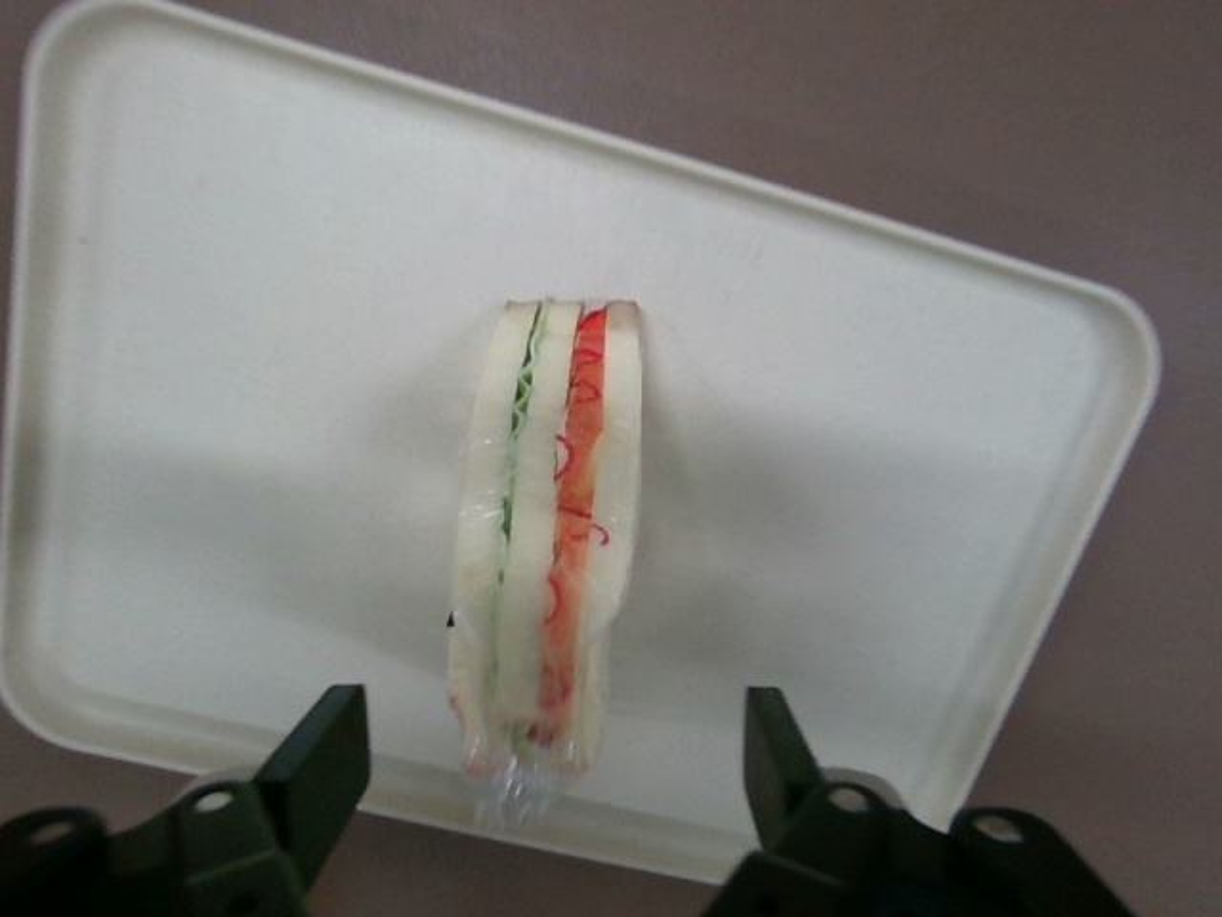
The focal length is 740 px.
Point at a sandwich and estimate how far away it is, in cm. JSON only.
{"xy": [545, 547], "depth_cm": 19.3}
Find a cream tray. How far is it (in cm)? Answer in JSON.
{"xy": [231, 342], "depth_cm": 25.2}
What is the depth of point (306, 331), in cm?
25.1
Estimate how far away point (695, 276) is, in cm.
24.9
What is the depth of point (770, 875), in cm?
8.6
